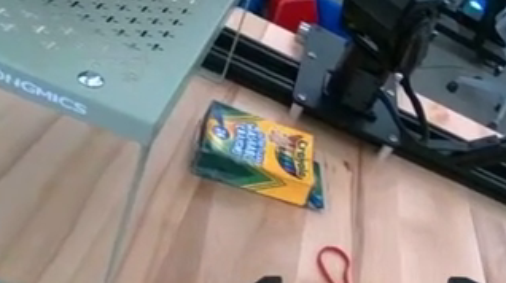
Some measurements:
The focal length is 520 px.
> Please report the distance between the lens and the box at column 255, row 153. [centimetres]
43.4 centimetres.
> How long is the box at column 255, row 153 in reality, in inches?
It comes to about 4.1 inches.
